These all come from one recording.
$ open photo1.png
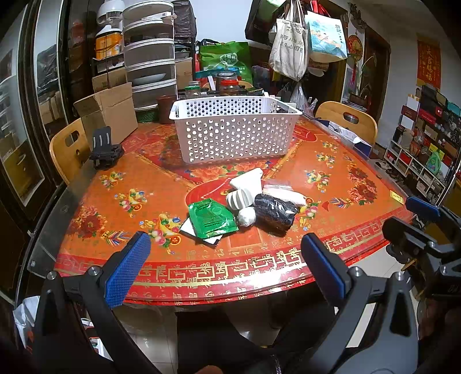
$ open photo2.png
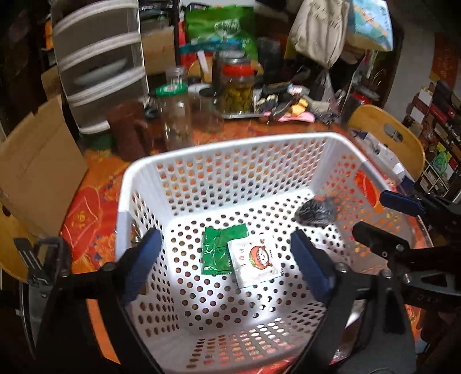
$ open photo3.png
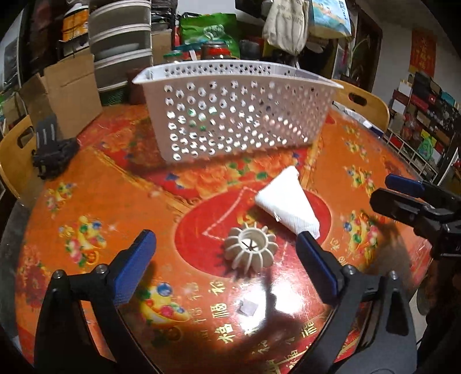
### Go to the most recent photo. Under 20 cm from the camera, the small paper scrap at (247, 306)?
Yes.

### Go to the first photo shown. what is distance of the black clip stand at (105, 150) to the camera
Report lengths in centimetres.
The camera is 40.3 cm from the black clip stand at (105, 150).

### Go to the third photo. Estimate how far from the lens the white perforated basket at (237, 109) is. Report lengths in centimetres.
The camera is 19.2 cm from the white perforated basket at (237, 109).

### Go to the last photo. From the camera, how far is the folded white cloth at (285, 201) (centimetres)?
The folded white cloth at (285, 201) sits about 16.7 cm away.

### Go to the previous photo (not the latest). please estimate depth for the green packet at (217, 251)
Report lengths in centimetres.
Looks like 22.1 cm.

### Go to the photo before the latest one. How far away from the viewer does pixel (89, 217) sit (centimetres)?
Estimated at 25.9 cm.

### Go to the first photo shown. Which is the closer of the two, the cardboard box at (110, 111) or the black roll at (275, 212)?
The nearer one is the black roll.

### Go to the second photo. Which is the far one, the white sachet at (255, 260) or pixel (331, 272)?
the white sachet at (255, 260)

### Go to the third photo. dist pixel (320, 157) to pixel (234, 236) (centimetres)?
~22.8 cm

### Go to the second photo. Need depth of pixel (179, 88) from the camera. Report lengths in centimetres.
It's roughly 28.6 cm from the lens.

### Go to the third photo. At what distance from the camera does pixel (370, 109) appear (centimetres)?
Its depth is about 55.7 cm.

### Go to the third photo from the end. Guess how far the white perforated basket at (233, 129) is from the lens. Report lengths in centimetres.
36.0 cm or so.

